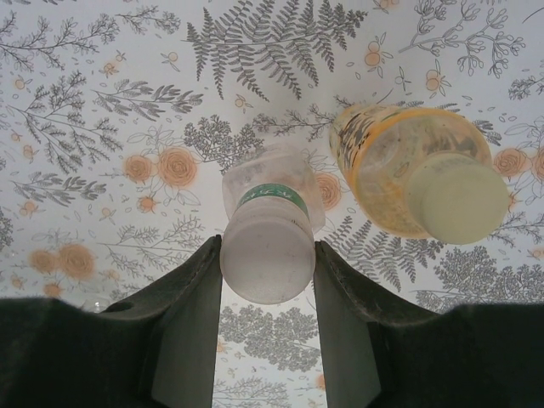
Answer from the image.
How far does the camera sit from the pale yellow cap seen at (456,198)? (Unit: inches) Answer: Estimated at 4 inches.
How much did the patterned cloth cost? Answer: Can't tell from the photo.
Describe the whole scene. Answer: The camera looks down on a white surface with a botanical print of grey leaves and orange flowers. Two capped containers stand on it, and one of them is between the dark fingers of a gripper. The other is to its right.
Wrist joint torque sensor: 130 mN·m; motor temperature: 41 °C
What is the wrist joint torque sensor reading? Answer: The wrist joint torque sensor reads 130 mN·m.
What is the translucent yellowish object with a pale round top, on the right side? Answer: A capped bottle
